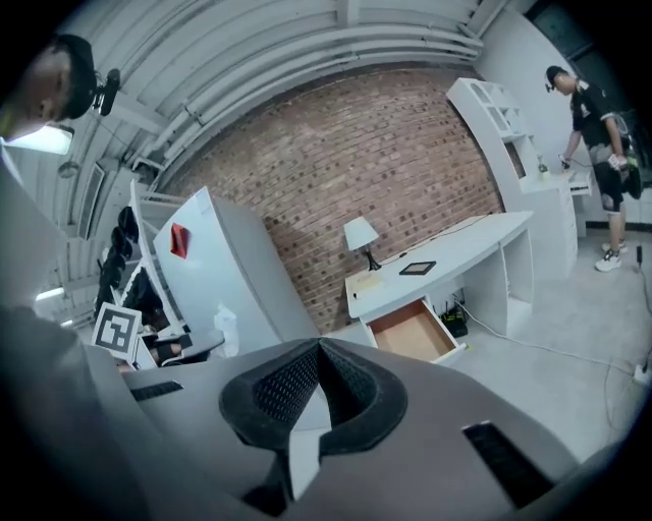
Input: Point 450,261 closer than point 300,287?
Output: Yes
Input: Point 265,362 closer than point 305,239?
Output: Yes
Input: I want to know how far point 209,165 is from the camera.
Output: 111.8 centimetres
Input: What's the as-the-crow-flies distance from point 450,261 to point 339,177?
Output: 91.9 centimetres
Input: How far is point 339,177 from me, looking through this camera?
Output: 106.7 centimetres
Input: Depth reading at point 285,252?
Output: 118.2 centimetres
